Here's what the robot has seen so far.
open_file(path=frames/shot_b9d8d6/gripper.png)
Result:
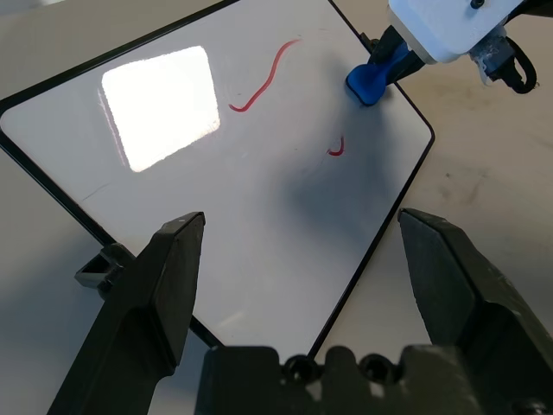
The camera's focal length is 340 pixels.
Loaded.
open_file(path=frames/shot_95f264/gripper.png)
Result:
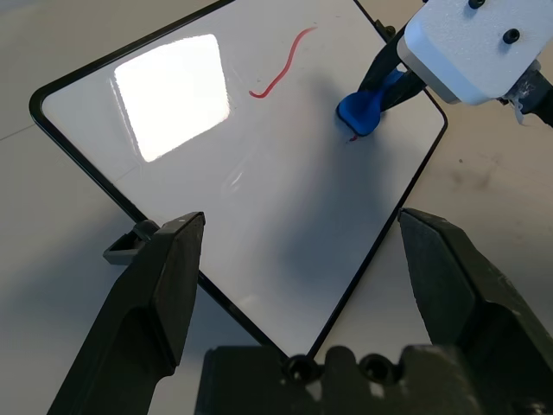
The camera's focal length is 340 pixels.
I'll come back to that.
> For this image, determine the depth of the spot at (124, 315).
It's about 5.1 cm away.
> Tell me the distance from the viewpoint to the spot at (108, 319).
Maybe 5.1 cm.
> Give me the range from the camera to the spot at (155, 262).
It's roughly 6.0 cm from the lens.
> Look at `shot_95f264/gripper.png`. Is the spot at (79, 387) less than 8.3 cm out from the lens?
Yes.
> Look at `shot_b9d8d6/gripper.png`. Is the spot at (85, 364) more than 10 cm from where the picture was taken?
No.
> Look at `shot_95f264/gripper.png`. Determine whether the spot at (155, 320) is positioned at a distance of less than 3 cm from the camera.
No.
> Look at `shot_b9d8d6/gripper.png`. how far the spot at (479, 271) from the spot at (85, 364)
Close to 6.2 cm.
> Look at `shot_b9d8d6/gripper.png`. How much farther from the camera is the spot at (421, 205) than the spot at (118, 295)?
It's 9.7 cm farther away.
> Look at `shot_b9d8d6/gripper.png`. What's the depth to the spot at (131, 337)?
About 5.3 cm.
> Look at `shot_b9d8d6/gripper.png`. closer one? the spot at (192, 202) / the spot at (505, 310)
The spot at (505, 310).
